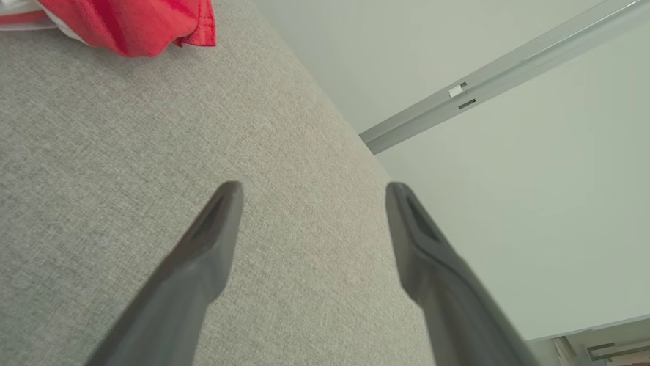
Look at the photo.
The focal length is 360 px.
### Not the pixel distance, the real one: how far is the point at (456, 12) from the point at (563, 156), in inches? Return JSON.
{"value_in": 16.7}

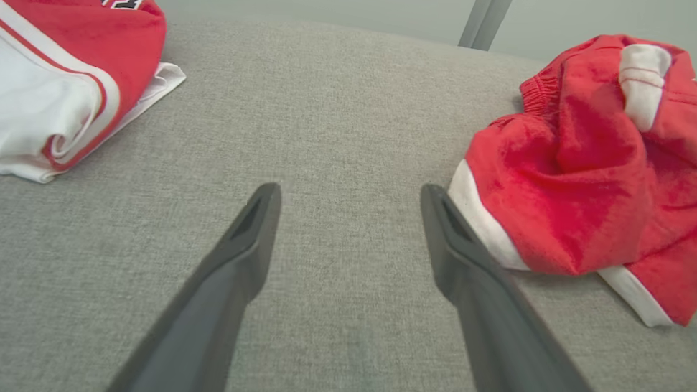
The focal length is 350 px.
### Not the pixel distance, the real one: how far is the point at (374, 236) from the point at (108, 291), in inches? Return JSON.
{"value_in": 4.8}

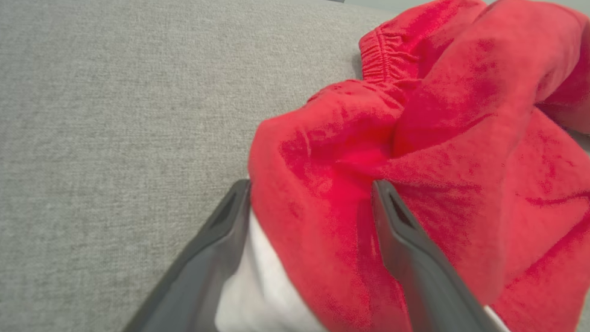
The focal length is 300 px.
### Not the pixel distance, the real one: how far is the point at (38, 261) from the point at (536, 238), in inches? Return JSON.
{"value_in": 7.2}

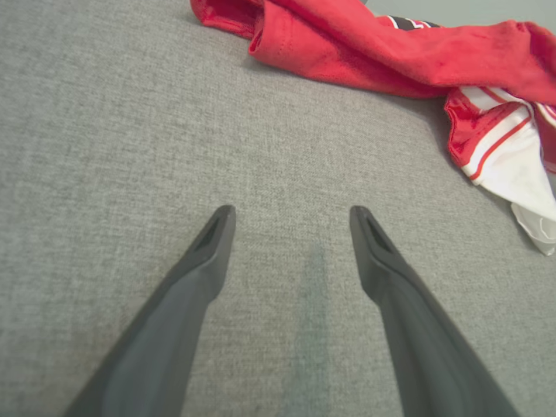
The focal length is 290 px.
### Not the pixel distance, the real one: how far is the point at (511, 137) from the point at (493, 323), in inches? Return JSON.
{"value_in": 5.1}

